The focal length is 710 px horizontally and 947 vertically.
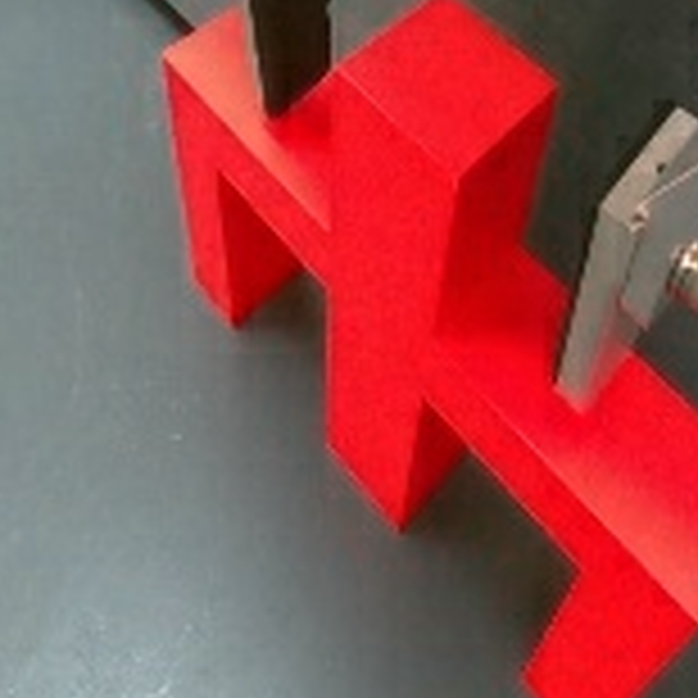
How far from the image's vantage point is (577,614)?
146 millimetres

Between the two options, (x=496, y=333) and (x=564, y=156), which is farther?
(x=564, y=156)

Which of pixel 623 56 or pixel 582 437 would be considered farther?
pixel 623 56

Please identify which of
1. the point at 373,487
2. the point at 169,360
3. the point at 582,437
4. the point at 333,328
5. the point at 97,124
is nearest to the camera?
the point at 582,437

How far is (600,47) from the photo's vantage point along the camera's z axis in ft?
0.663

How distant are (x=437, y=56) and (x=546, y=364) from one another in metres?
0.050

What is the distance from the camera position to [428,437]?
0.567 ft

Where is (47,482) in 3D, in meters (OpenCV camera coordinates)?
(-0.083, 0.028, 0.200)

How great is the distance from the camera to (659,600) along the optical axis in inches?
4.84

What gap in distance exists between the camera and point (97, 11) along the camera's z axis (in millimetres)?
296

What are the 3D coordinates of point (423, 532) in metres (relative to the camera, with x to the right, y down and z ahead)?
(0.021, 0.039, 0.197)

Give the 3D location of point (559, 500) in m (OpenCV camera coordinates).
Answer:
(0.040, 0.022, 0.133)

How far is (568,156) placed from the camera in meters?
0.208

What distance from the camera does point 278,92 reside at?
0.166 m

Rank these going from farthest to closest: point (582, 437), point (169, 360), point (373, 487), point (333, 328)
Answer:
1. point (169, 360)
2. point (373, 487)
3. point (333, 328)
4. point (582, 437)

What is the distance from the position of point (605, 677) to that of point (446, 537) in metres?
0.058

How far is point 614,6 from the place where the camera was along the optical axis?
0.656 feet

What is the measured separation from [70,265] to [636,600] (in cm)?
18.8

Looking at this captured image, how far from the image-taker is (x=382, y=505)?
197mm

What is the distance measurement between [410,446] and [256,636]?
0.181ft

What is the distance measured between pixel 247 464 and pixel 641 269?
125 mm

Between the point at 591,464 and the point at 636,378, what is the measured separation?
0.065 feet

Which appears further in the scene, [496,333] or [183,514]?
[183,514]
